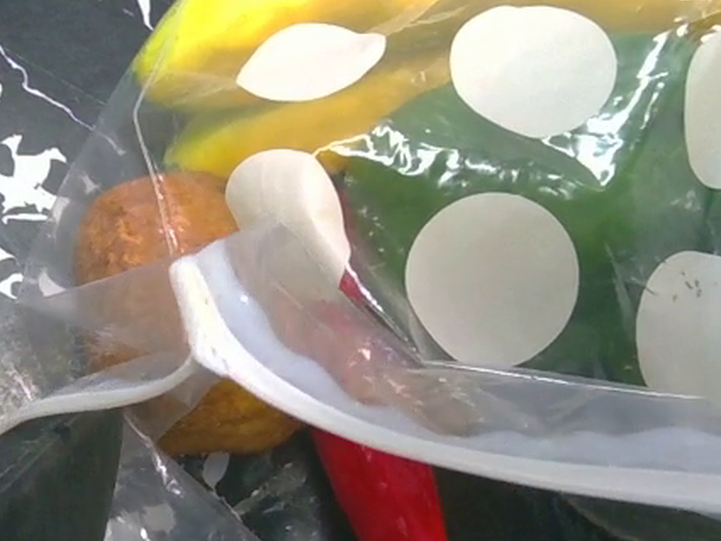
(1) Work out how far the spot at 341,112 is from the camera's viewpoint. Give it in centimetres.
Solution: 14.4 centimetres
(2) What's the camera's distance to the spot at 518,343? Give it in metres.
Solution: 0.129 metres
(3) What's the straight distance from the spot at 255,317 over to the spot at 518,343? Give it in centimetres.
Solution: 4.8 centimetres
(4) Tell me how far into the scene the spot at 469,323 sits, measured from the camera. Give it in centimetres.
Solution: 12.8 centimetres
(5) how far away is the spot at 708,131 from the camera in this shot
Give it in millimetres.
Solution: 145 millimetres
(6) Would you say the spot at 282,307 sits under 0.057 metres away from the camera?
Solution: no
